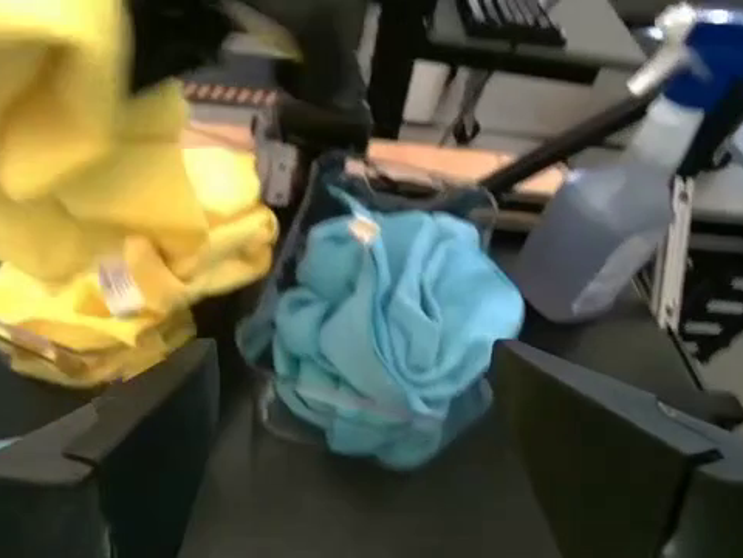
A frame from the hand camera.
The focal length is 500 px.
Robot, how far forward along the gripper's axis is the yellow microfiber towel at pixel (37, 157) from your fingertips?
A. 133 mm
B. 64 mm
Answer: A
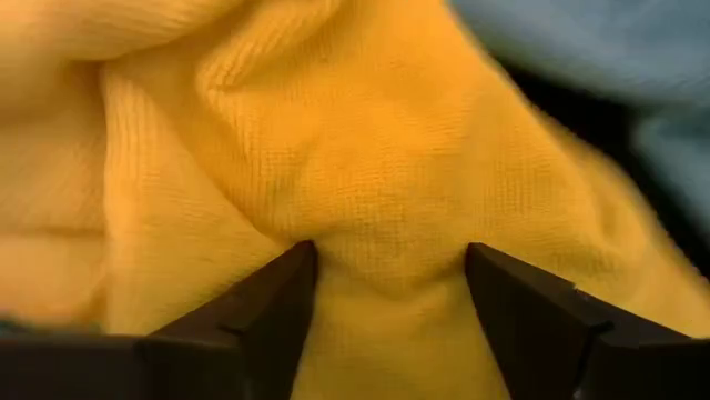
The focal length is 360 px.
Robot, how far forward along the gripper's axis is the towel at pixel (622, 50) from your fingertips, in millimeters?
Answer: 22 mm.
